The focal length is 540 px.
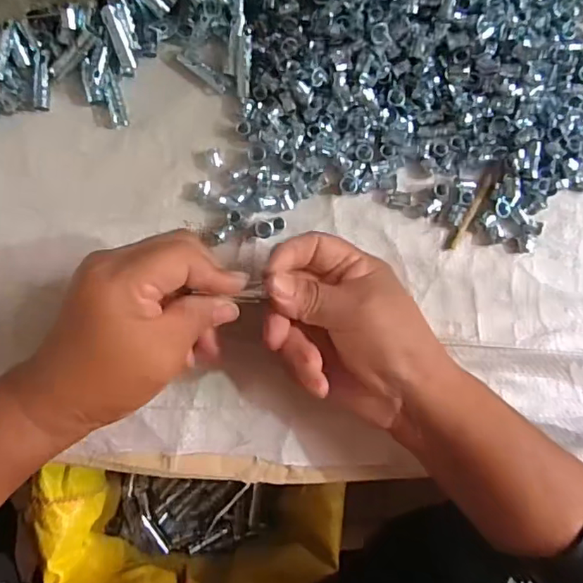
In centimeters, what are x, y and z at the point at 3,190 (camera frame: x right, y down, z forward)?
(-17.8, -6.4, 31.9)

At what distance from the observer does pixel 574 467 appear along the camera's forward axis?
1.031ft

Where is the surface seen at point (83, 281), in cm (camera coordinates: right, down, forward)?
(-9.6, -0.6, 24.5)

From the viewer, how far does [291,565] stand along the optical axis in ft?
1.49

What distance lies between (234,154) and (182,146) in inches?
1.37

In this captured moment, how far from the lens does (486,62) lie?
329 mm

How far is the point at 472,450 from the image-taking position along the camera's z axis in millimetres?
300

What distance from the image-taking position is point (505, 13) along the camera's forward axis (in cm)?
32.5

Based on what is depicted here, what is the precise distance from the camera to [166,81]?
0.34 meters

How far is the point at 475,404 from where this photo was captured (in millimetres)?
300

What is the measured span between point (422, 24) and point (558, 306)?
211 millimetres

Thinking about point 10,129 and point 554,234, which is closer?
point 10,129

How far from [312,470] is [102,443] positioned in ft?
0.43

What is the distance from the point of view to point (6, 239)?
0.32m

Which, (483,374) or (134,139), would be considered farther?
(483,374)

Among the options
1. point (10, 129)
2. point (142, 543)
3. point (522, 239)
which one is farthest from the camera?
point (142, 543)

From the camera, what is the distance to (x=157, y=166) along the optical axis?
33.9cm

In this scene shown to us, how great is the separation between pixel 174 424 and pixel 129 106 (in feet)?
0.67

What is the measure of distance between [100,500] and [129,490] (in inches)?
3.90

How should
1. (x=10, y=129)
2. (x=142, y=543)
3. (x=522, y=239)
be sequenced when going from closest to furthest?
(x=10, y=129)
(x=522, y=239)
(x=142, y=543)

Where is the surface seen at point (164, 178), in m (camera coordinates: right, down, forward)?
(-0.083, -0.075, 0.339)

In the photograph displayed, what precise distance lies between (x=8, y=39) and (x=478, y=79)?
0.30 m

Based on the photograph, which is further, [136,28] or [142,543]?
[142,543]
